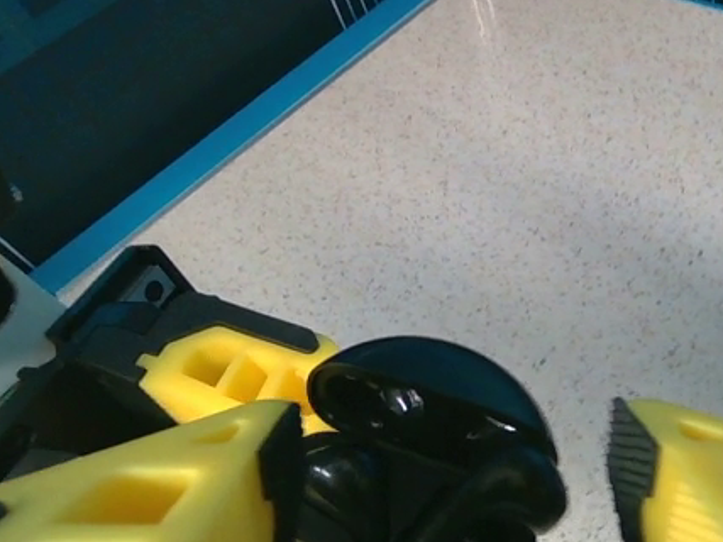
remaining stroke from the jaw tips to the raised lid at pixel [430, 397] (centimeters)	2.0
